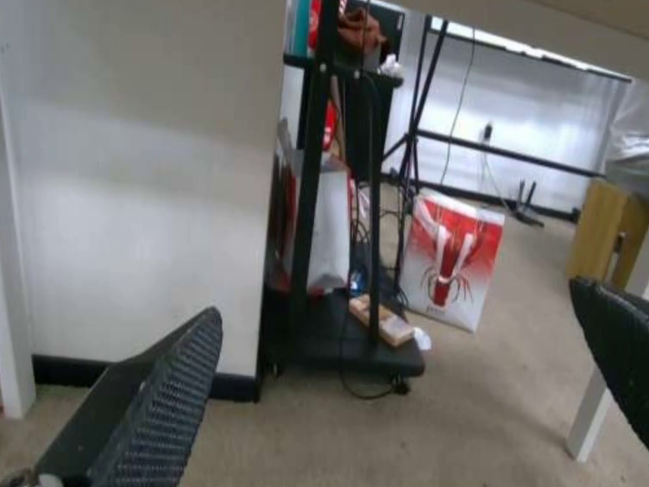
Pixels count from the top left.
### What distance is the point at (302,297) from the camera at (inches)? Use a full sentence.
The camera is separated from the point at (302,297) by 39.4 inches.

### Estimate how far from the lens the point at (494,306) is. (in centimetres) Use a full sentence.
From the lens, the point at (494,306) is about 158.1 centimetres away.

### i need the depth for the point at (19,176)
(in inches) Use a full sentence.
The depth of the point at (19,176) is 30.5 inches.

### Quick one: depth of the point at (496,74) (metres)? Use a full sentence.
The depth of the point at (496,74) is 2.783 metres.

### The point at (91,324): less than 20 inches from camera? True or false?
False

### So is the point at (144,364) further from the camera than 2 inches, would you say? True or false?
True

